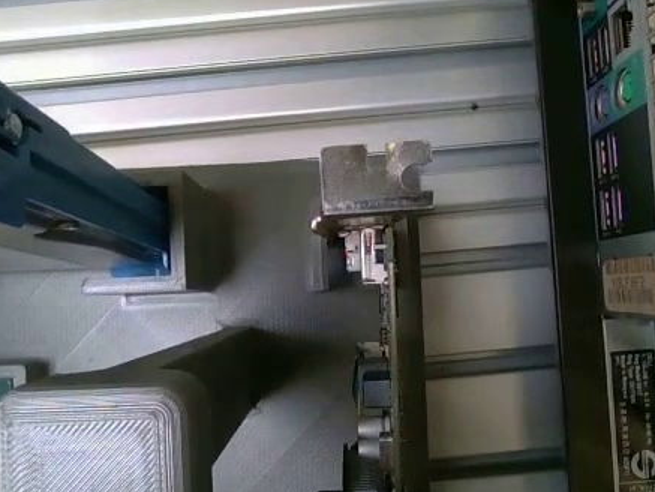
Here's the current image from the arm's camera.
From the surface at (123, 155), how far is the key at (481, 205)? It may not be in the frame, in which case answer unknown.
unknown

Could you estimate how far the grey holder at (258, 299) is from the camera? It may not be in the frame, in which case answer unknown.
about 21.9 cm

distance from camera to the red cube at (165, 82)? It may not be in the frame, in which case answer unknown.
unknown

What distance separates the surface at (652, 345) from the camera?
about 20.1 cm

